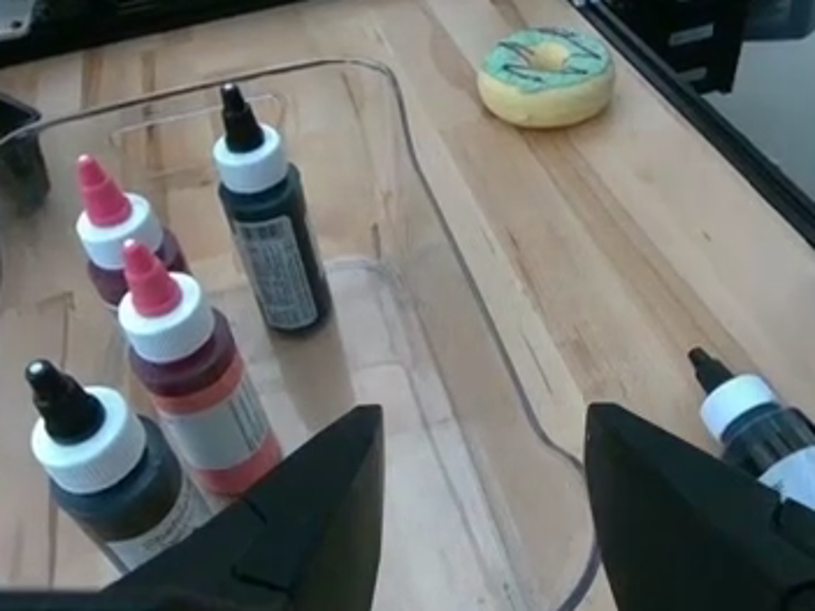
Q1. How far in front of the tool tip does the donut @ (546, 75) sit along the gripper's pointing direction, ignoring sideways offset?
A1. 36.3 centimetres.

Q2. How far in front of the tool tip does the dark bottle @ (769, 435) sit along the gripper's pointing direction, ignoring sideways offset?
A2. 13.5 centimetres.

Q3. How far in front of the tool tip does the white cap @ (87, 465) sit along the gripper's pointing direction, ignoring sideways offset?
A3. 8.0 centimetres.

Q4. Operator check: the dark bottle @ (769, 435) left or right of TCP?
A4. Right.

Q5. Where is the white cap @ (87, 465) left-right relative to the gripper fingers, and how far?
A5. Left by 10.2 centimetres.

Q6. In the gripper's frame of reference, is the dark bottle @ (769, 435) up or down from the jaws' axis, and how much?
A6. Down by 7.9 centimetres.

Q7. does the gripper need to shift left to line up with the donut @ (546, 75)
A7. No.

